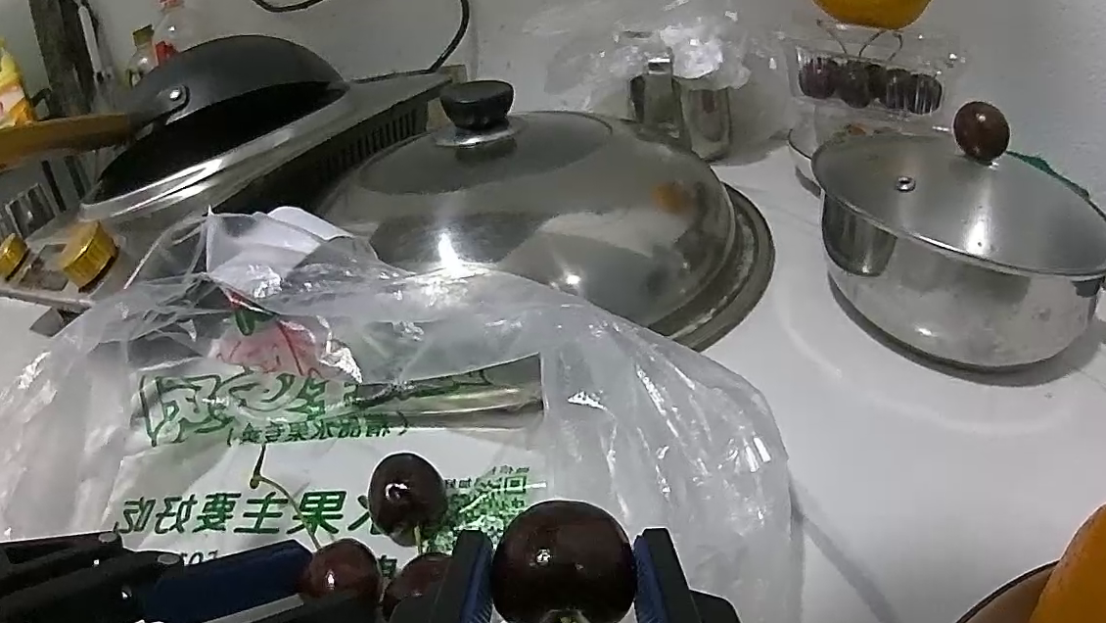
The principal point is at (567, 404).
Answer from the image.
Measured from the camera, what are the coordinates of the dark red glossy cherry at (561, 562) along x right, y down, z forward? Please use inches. (0.0, 1.3, 4.4)
